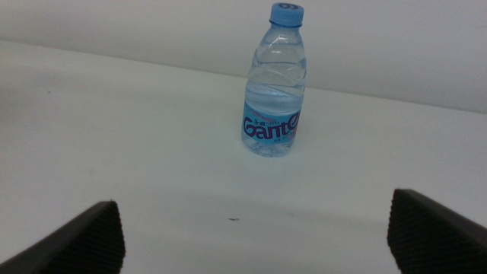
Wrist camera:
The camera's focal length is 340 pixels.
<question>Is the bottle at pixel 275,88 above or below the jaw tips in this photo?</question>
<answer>In the photo, the bottle at pixel 275,88 is above the jaw tips.</answer>
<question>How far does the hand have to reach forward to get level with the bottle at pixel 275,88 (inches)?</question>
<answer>9.4 inches along the approach axis.</answer>
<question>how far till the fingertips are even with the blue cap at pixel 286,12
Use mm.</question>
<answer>Something like 222 millimeters.</answer>
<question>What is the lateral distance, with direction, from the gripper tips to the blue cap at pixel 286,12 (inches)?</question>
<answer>Around 1.2 inches right.</answer>
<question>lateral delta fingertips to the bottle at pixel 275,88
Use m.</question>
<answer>Roughly 0.025 meters right for the bottle at pixel 275,88.</answer>
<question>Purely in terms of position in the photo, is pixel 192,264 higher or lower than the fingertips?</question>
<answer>In the photo, pixel 192,264 appears lower than the fingertips.</answer>
